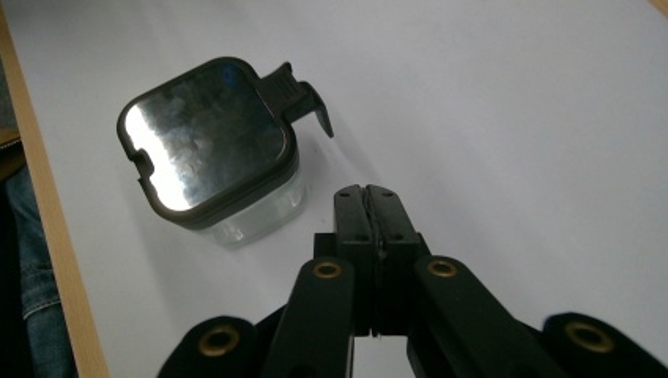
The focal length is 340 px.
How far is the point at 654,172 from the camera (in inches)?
9.66

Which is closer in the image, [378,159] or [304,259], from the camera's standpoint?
[304,259]

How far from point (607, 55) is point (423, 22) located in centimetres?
15.2

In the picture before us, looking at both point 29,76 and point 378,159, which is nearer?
point 378,159

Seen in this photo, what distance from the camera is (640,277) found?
0.22 metres

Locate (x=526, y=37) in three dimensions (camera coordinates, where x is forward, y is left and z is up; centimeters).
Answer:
(28.6, -16.3, 12.8)

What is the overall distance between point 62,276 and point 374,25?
0.30 meters

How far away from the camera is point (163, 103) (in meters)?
0.17

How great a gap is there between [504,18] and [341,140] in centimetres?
18.4

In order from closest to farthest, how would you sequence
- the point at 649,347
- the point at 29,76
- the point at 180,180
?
the point at 180,180, the point at 649,347, the point at 29,76

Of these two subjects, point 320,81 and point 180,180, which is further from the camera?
point 320,81

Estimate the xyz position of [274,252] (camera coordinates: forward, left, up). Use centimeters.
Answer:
(22.9, 3.9, -4.3)

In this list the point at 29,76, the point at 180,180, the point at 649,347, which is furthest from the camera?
the point at 29,76

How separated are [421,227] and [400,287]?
0.16m

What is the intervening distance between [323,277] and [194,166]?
0.11m

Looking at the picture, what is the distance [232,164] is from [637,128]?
0.30 m

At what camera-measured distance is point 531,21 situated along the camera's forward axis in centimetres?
29.1

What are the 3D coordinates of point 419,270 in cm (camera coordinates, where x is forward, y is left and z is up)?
(7.0, -1.8, -1.7)

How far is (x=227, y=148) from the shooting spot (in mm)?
157

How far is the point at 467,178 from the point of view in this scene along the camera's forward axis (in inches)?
9.65

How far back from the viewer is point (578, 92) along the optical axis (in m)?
0.27

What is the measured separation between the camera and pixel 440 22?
0.29 meters

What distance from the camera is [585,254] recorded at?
227 mm
